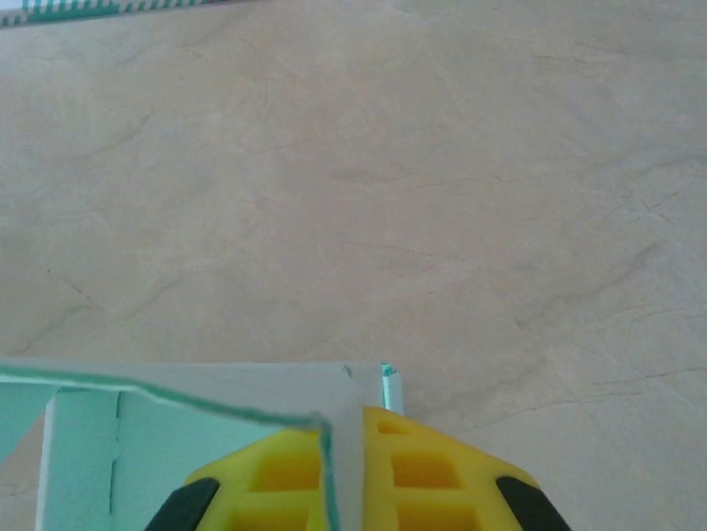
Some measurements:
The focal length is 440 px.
Along the camera's viewing axis, the point at 331,355 is 24 centimeters out.
Taking depth into account, the point at 623,430 and the point at 282,162 are 25 centimeters apart.
Looking through the camera, the point at 566,503 is about 20 centimeters away.
Out of the point at 626,334 and the point at 509,163, the one further from the camera is the point at 509,163.
